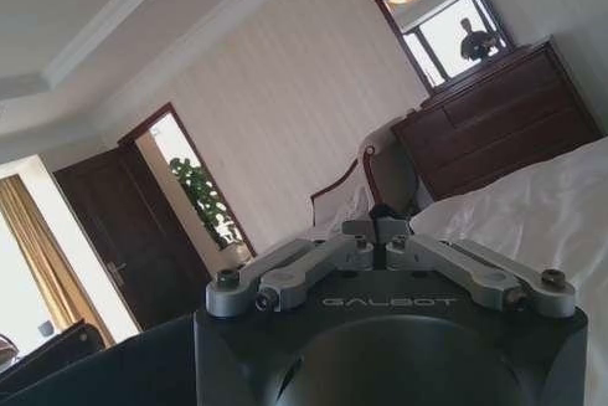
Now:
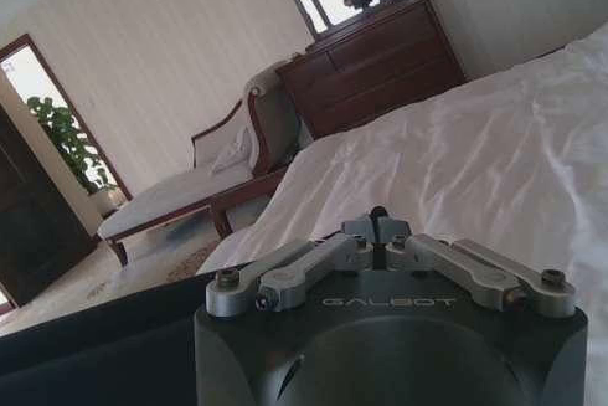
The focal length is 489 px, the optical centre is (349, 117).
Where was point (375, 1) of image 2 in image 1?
[494, 51]
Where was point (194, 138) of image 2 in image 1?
[313, 197]
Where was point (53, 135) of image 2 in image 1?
[191, 194]
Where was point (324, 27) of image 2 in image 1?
[441, 81]
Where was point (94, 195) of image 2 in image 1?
[225, 250]
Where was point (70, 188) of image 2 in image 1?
[203, 242]
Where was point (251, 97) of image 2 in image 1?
[366, 156]
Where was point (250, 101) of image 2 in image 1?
[365, 159]
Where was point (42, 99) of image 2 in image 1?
[182, 160]
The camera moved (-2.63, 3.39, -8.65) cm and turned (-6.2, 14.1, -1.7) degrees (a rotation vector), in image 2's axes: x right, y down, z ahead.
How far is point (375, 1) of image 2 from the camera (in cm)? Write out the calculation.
Same point in image 1: (494, 51)
Lens distortion: small
With the camera's turn undone = (494, 51) rotated by (6.2, -14.1, 1.7) degrees = (374, 2)
Shift in x = 374 - 375 = -1 px, too small to triangulate
Estimated depth: about 355.0 cm
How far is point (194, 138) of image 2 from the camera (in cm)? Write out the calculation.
Same point in image 1: (313, 197)
Lens distortion: small
With the camera's turn undone = (313, 197) rotated by (6.2, -14.1, 1.7) degrees = (187, 143)
Shift in x = 187 - 194 = -7 px, too small to triangulate
Estimated depth: about 413.6 cm
